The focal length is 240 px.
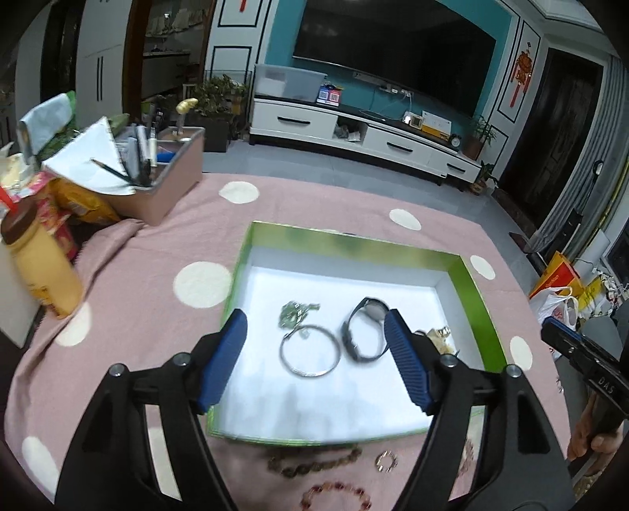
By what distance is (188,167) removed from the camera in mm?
353

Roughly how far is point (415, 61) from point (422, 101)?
38.7 centimetres

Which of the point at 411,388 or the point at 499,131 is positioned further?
the point at 499,131

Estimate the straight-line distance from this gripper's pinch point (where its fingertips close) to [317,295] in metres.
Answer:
0.157

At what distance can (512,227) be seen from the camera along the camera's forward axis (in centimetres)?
183.2

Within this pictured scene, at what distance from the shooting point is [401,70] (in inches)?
57.18

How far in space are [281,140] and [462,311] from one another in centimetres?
174.2

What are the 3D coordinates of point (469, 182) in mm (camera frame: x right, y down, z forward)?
(1551, -668, 1988)

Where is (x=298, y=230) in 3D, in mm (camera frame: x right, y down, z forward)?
(-16, -20, 256)

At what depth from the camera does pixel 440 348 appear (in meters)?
0.238

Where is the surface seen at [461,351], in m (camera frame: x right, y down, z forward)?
(0.188, 0.132, 0.248)

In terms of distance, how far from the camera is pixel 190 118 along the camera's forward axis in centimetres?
136.2

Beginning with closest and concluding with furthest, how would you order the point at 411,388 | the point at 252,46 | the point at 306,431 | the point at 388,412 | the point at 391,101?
the point at 411,388 → the point at 306,431 → the point at 388,412 → the point at 252,46 → the point at 391,101

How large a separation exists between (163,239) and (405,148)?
6.112ft

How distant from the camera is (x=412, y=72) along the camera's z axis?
4.770 ft

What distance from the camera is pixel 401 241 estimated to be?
0.411 metres

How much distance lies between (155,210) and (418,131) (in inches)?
79.26

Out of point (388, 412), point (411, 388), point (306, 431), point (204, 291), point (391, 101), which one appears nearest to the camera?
point (411, 388)

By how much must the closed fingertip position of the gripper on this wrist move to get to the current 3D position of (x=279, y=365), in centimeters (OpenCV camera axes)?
(-3.3, 7.8, 8.3)

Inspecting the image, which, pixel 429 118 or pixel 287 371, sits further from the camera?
pixel 429 118

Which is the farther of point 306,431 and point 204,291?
point 204,291

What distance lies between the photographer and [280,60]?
1.456 meters

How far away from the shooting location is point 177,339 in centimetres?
20.6

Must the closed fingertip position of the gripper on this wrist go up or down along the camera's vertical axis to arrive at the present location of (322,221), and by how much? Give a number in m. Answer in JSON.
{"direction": "up", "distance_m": 0.080}

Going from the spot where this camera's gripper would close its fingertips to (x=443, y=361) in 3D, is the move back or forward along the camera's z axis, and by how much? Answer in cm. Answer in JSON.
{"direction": "back", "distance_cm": 6.2}

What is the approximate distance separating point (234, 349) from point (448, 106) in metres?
2.362

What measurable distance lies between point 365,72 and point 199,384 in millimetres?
2067
